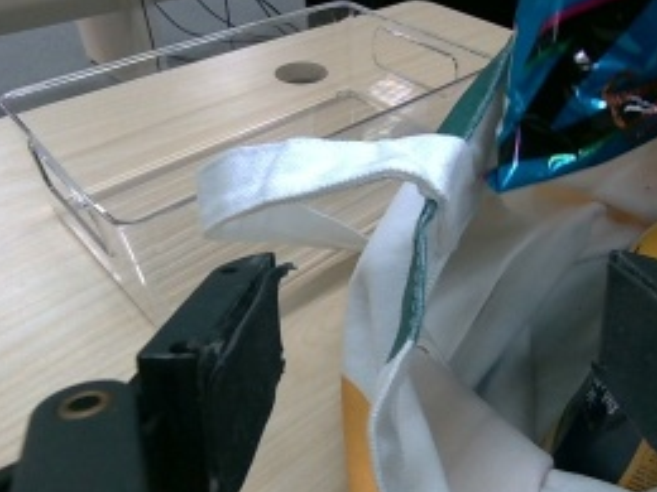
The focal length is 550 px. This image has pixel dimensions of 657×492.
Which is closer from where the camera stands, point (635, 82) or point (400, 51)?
point (635, 82)

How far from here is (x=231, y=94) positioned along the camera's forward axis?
486mm

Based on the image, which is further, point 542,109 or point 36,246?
point 36,246

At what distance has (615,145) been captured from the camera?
0.149 meters

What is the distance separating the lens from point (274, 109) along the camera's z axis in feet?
1.523

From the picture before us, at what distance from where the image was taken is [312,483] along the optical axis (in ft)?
0.736

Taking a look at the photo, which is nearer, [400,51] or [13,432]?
[13,432]

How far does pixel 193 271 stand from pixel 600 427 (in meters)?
0.215

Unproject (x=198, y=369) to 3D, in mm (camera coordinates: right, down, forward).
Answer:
(-15, 15, 68)

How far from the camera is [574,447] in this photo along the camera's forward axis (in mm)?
178

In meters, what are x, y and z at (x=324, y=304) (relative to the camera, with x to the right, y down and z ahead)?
(-0.001, 0.031, 0.299)

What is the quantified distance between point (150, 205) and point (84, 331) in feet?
0.334

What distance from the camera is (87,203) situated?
25.9 cm

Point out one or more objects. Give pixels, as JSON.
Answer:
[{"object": "white strap", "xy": [344, 185]}, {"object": "clear tray", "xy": [155, 147]}]

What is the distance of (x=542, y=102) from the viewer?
14.9 cm

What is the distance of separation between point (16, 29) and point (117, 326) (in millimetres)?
1466

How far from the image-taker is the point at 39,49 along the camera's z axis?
2.203 metres

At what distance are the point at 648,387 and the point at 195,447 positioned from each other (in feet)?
0.210
